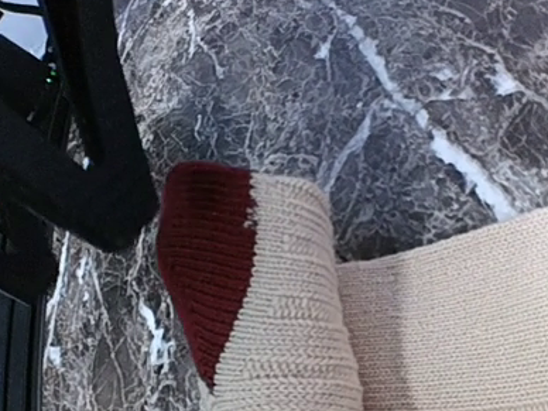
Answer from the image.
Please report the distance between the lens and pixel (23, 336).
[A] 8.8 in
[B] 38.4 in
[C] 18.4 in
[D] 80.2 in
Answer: A
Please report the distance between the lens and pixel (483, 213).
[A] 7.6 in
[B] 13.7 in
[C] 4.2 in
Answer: C
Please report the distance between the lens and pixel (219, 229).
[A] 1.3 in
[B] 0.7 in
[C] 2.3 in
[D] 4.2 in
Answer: D
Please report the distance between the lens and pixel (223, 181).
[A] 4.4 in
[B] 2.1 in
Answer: A
